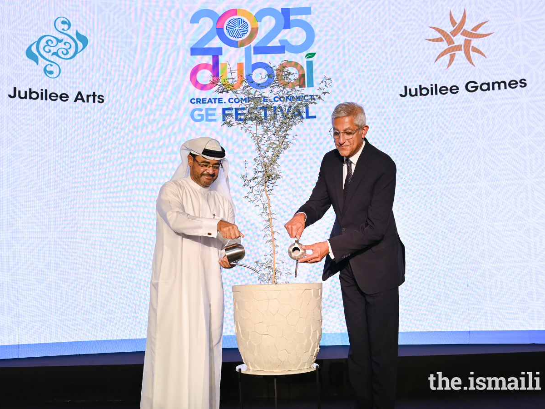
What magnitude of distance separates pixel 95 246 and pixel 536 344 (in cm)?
349

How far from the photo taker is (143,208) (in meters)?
4.21

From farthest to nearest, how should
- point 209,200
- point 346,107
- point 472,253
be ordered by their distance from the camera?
1. point 472,253
2. point 209,200
3. point 346,107

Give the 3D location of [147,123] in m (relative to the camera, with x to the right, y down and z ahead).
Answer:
(-1.02, -0.66, 4.28)

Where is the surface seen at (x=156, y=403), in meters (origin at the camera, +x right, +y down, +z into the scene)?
(-0.60, 1.02, 2.69)

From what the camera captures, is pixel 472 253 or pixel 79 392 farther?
pixel 472 253

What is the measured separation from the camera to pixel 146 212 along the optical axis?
4214 mm

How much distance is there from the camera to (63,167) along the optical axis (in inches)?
162

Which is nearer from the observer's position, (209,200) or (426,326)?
(209,200)

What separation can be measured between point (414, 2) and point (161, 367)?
11.5 feet

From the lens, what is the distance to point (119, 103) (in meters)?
4.27

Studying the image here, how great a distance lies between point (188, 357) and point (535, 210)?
9.71 ft

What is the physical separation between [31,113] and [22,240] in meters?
0.99

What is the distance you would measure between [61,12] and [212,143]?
2447 millimetres

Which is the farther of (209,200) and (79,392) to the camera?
(79,392)

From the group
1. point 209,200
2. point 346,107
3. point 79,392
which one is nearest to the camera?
point 346,107

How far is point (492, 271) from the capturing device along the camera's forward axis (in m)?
4.11

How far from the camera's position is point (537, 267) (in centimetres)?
407

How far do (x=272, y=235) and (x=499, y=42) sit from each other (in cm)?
272

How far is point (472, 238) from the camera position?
13.6 ft

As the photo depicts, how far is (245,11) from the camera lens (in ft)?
14.4

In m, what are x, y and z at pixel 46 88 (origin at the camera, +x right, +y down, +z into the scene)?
(-1.80, -0.92, 4.17)

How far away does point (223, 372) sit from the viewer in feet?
11.5
